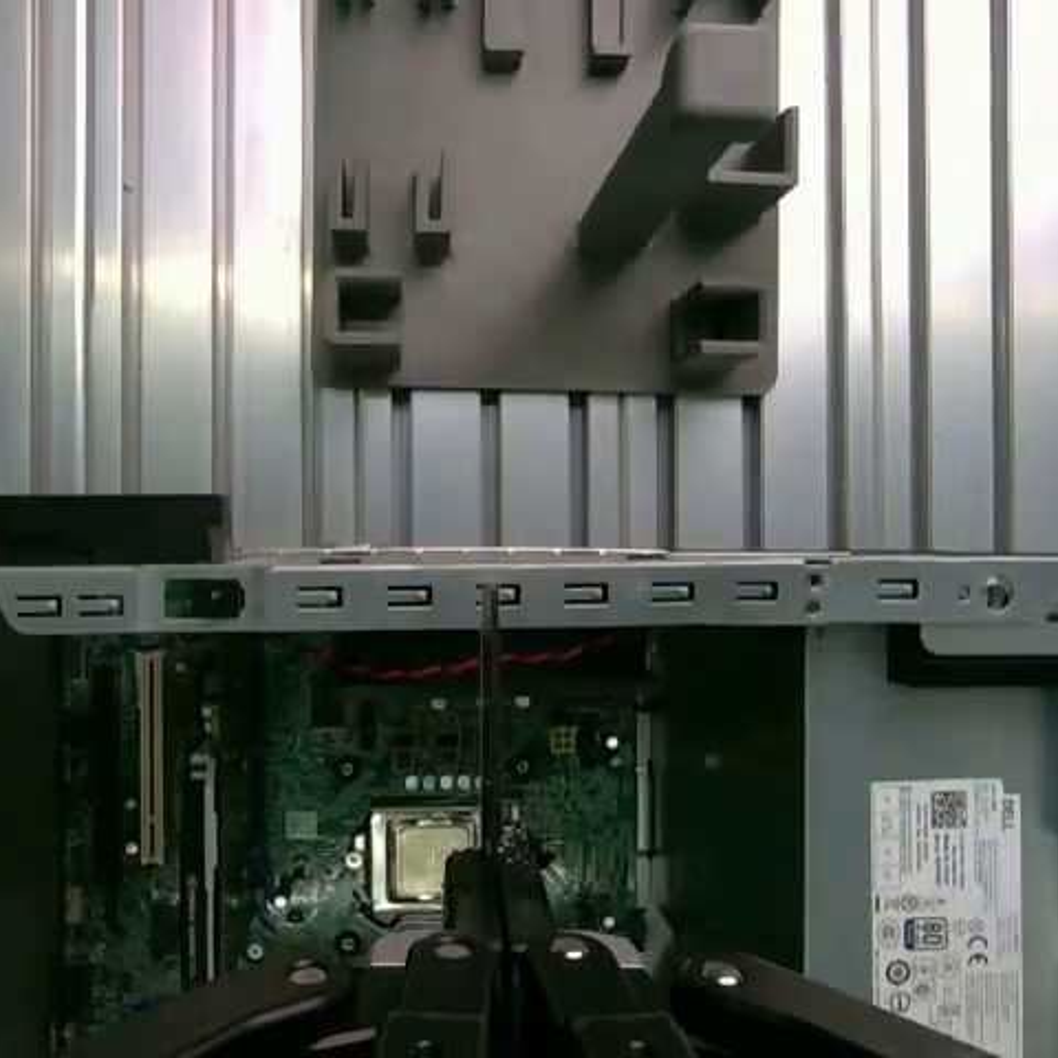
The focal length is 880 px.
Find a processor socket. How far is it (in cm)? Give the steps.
Location: (413, 838)
Opposite edges: (423, 807), (423, 911)
Apparent span = 911 − 807 = 104 px
Physical span ≈ 4.4 cm
Depth = focal length × physical span ÷ apparent span = 880 × 4.4 ÷ 104 = 37.2 cm
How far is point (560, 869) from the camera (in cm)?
37.6
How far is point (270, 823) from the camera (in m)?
0.371
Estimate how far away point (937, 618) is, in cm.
22.4
